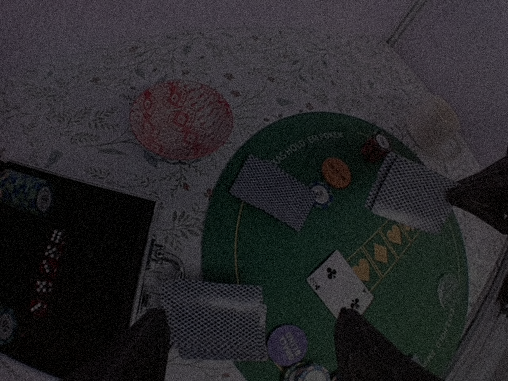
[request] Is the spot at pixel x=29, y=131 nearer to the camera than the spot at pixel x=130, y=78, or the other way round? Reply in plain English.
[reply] Comparing how far the spot at pixel x=130, y=78 and the spot at pixel x=29, y=131 are from the camera, the nearer is the spot at pixel x=29, y=131.
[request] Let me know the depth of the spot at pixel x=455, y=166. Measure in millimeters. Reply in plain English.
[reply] The spot at pixel x=455, y=166 lies at roughly 512mm from the camera.
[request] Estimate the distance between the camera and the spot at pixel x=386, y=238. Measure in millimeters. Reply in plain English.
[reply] The distance from the camera to the spot at pixel x=386, y=238 comes out to 358mm.
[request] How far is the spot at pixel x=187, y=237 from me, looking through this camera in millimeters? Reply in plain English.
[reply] The spot at pixel x=187, y=237 appears at a camera distance of 286mm.
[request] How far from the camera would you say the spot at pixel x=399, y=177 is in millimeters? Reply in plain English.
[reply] In this image, the depth of the spot at pixel x=399, y=177 is roughly 221mm.
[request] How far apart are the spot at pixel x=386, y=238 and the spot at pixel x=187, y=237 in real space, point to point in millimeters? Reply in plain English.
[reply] The distance from the spot at pixel x=386, y=238 to the spot at pixel x=187, y=237 is 276mm.
